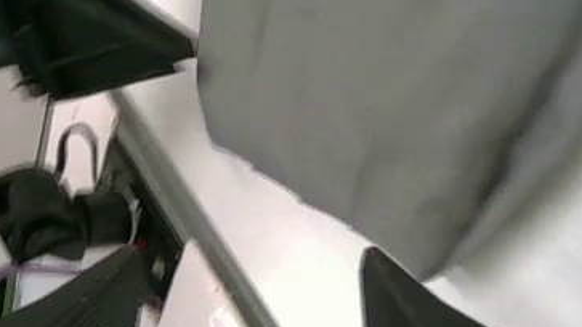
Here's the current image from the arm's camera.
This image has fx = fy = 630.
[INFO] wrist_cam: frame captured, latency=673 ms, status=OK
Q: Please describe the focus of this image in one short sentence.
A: The image is noticeably blurry, with little fine detail.
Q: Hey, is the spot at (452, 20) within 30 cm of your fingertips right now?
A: Yes
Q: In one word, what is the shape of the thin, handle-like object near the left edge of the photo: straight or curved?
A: Curved
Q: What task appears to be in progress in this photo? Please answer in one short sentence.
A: A gripper appears to be handling a piece of grey fabric on a white surface.
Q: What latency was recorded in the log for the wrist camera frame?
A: 673 ms
